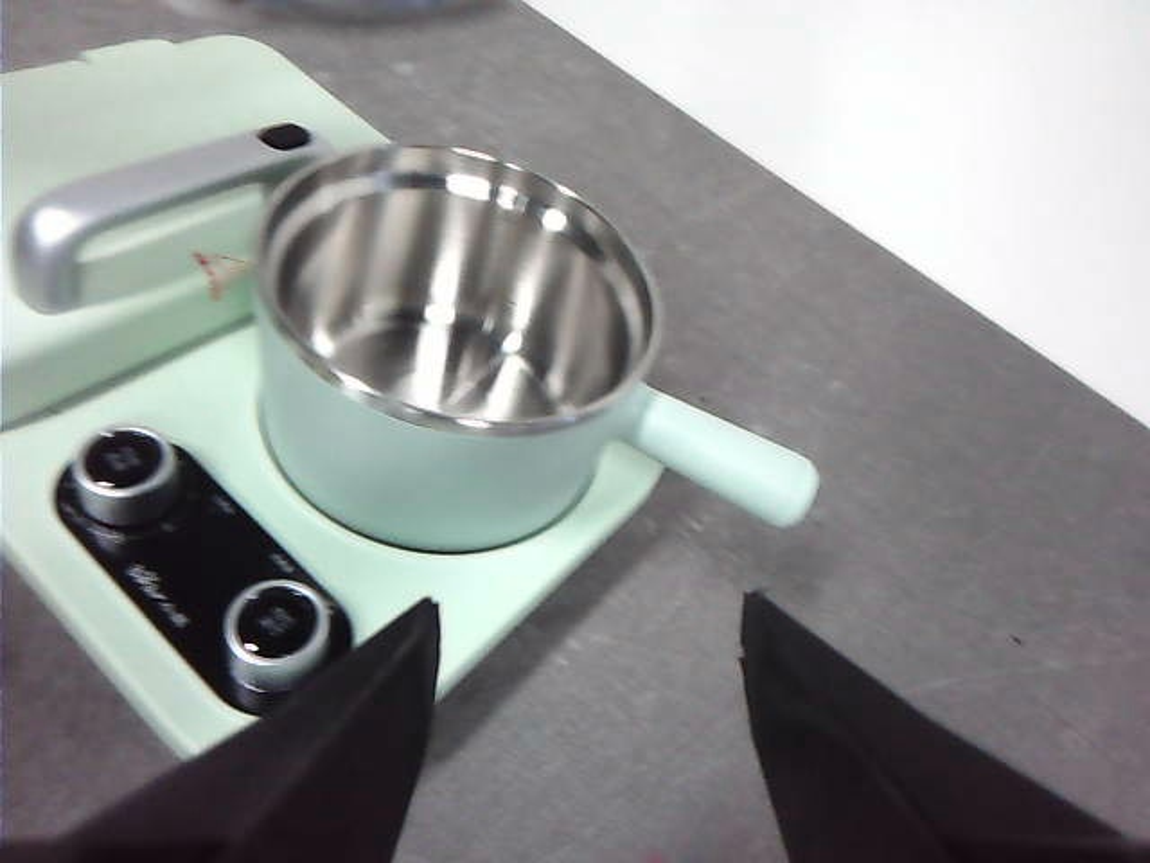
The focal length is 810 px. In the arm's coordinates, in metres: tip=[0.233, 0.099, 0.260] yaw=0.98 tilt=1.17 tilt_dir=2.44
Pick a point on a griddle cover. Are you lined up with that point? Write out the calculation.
Griddle cover: pixel (221, 270)
Going straight down, the gripper lands: below the picture
Gap right in the picture ≈ -0.131 m
Gap up in the picture ≈ 0.229 m
Picture right, in the arm's axes = (cos(yaw), sin(yaw)) = (cos(0.98), sin(0.98)) = (0.557, 0.830)
Picture up, in the arm's axes = (-sin(yaw), cos(yaw)) = (-0.830, 0.557)
Move = gap right × picture right + gap up × picture up = -0.131 × (0.557, 0.830) + 0.229 × (-0.830, 0.557) = (-0.263, 0.019) m
Target = tip + move = (0.233, 0.099) + (-0.263, 0.019) = (-0.030, 0.118) m
Length of the move = √((-0.263)² + 0.019²) = 0.264 m
Lined up (within 0.02 m)? 0.264 ≥ 0.02, so no
